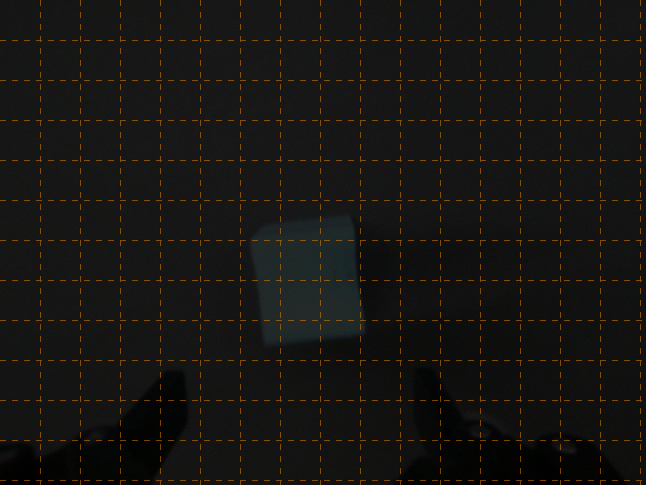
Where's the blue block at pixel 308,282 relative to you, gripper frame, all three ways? 0.001 meters right / 0.041 meters up / 0.040 meters forward
